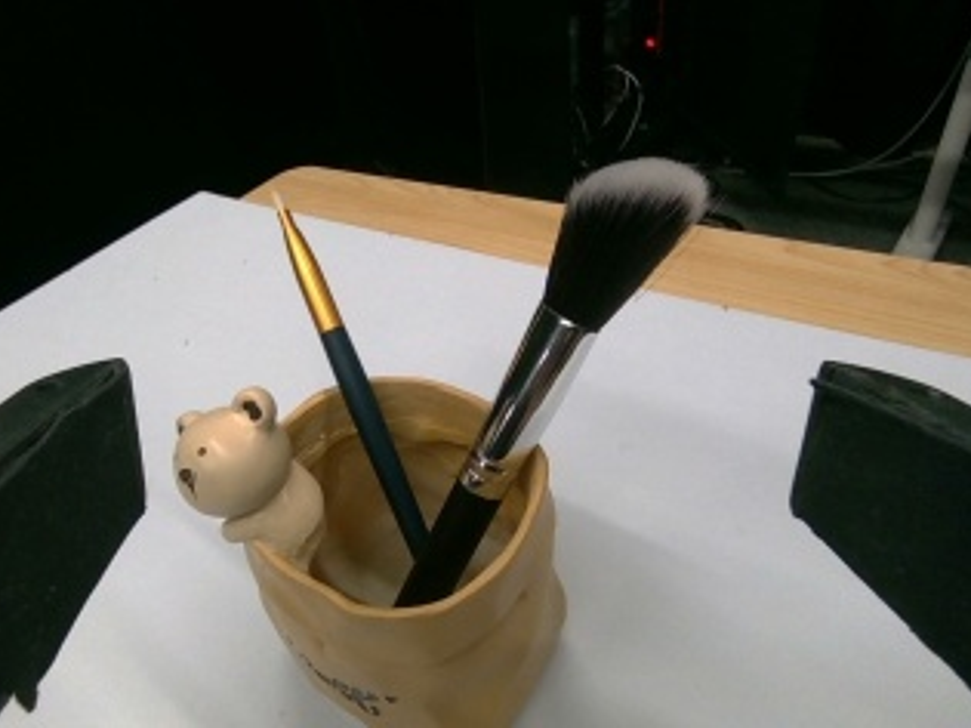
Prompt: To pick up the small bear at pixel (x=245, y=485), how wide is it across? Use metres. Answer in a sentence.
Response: The real width of the small bear at pixel (x=245, y=485) is roughly 0.022 metres.

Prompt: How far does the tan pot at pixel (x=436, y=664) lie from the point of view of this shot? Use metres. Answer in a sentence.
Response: In this image, the depth of the tan pot at pixel (x=436, y=664) is roughly 0.143 metres.

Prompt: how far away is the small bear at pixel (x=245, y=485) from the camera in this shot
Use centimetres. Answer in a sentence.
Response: Relative to the camera, the small bear at pixel (x=245, y=485) sits at a depth of 14.4 centimetres.

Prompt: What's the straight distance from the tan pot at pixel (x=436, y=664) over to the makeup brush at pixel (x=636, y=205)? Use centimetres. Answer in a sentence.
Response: Between the tan pot at pixel (x=436, y=664) and the makeup brush at pixel (x=636, y=205), the distance is 10.3 centimetres.

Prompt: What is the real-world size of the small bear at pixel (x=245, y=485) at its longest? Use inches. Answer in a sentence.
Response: The longest measurement of the small bear at pixel (x=245, y=485) is around 1.4 inches.

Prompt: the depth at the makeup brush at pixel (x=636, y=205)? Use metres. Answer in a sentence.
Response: The makeup brush at pixel (x=636, y=205) appears at a camera distance of 0.128 metres.

